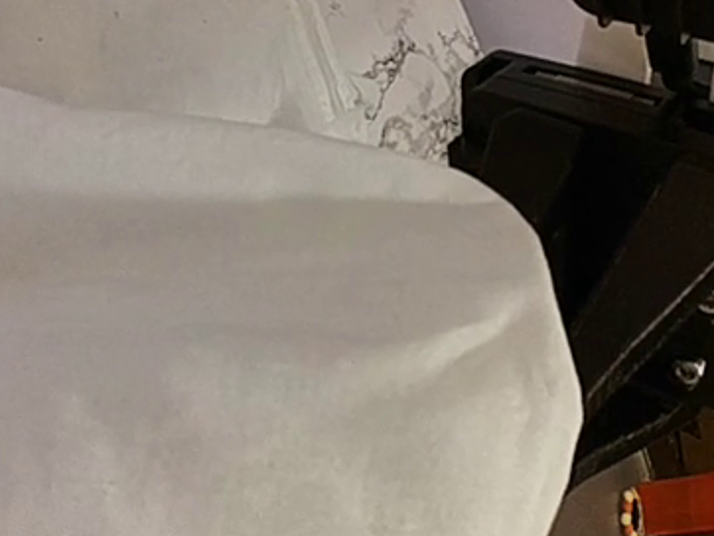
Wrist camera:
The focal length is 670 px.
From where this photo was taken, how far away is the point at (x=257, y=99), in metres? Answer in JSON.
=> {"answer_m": 0.320}
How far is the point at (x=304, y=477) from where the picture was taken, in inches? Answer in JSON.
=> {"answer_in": 2.8}
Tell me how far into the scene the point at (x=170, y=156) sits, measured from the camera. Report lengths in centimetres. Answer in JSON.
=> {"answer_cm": 9.8}
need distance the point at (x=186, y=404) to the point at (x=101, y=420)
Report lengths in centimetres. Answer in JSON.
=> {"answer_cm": 1.1}
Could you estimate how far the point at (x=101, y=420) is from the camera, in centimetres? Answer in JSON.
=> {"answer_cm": 7.3}
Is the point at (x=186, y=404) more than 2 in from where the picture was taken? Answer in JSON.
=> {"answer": true}
